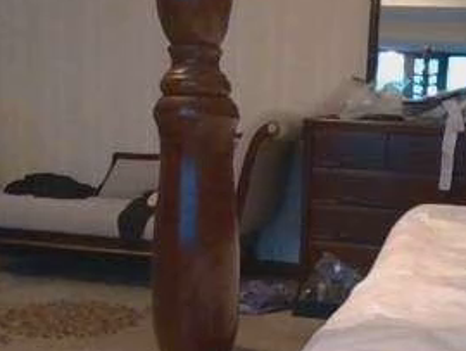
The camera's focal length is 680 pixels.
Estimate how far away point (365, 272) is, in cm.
329.6
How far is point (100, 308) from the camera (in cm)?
300.7
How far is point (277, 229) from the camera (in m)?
3.782
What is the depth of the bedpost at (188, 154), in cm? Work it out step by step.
Real size ~ 7.4 cm
Edges: (161, 154), (232, 154)
Size in pixels = 232 - 161 = 71 px
Distance = focal length * real size / size in pixels = 680 * 7.4 / 71 = 70.9 cm
